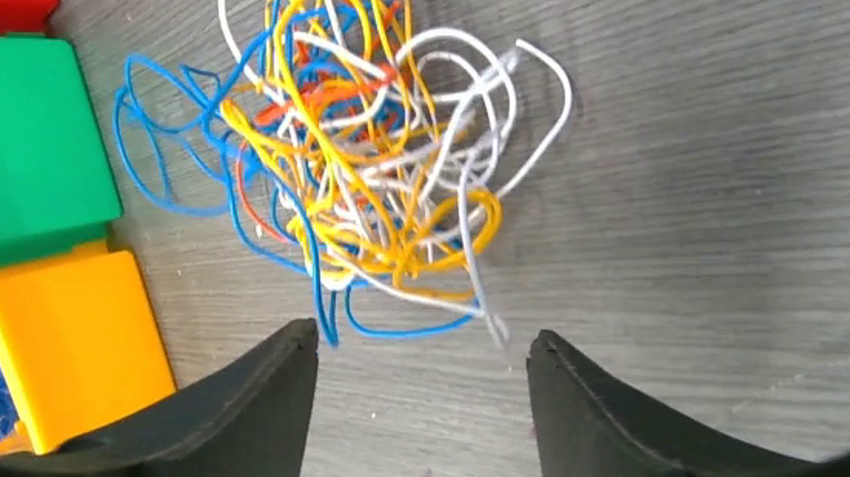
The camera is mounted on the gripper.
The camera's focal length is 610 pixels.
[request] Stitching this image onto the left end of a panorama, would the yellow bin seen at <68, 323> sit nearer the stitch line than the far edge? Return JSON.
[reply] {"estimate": "no"}
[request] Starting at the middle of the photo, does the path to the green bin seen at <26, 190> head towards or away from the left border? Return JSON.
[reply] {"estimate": "towards"}
